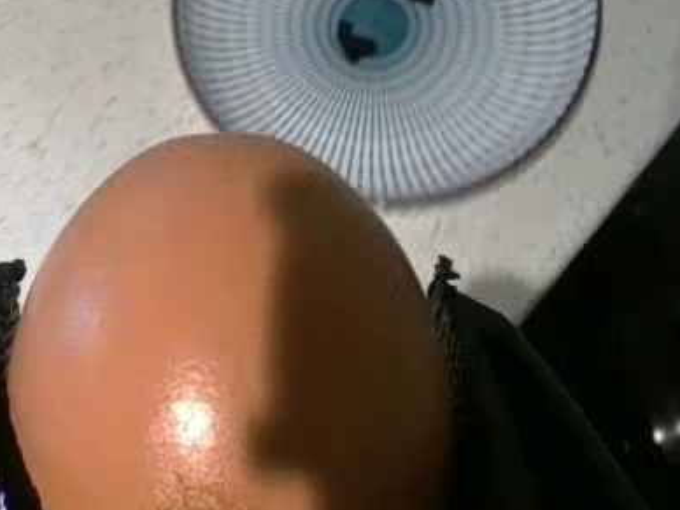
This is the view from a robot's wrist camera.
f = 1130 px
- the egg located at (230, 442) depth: 8.8 cm
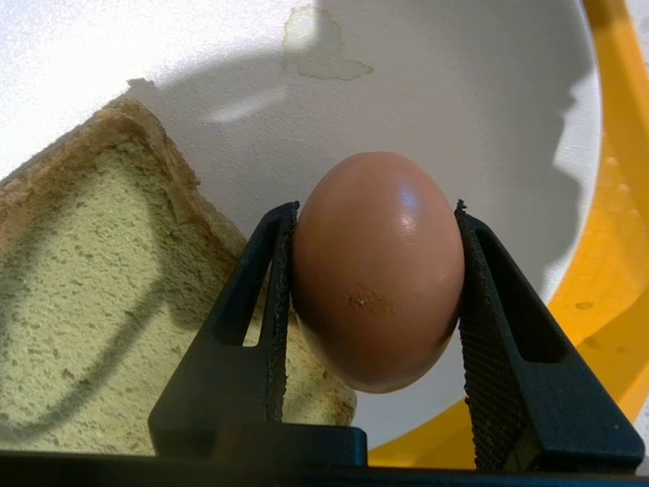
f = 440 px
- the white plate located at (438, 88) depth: 11.2 cm
